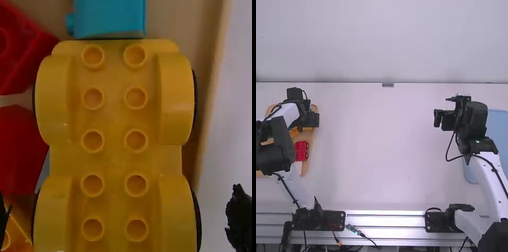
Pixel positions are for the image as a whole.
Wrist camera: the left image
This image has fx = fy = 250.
- how to center the jaws on the orange block at (18,237)? left or right, up or down, how much
- 0.044 m left; 0.026 m down
- How far ahead, along the approach direction, is the wooden tray at (214,82) from the gripper fingers?
- 0.032 m
- need to line up on the wooden tray at (214,82), how much each way
- 0.043 m right; 0.039 m up
